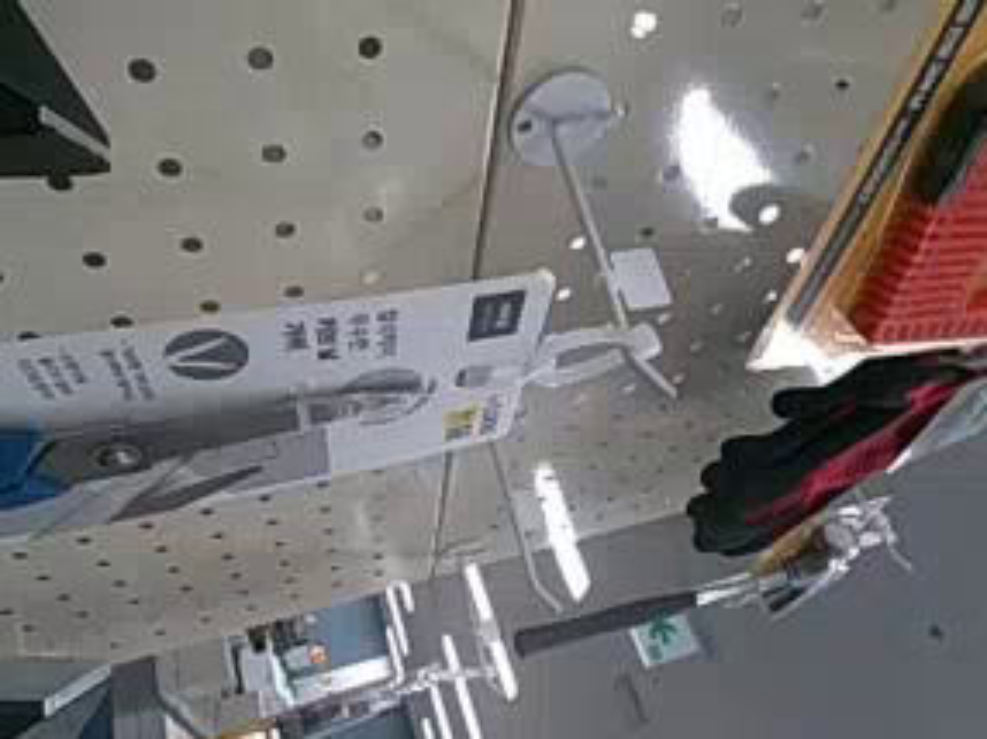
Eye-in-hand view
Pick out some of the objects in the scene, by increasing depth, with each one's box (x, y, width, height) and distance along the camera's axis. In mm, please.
- metal pegboard hook: [511, 69, 165, 328], 234 mm
- black red glove: [687, 352, 286, 204], 365 mm
- green exit sign: [628, 615, 79, 51], 2780 mm

